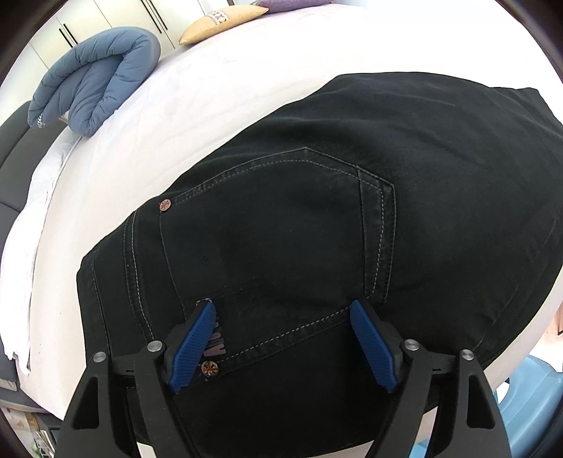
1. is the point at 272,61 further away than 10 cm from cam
yes
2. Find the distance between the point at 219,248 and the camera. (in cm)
12.5
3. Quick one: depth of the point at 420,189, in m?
0.112
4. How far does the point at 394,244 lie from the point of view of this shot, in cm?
10.8
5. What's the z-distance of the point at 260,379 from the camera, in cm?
10.0
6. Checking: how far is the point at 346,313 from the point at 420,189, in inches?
3.4
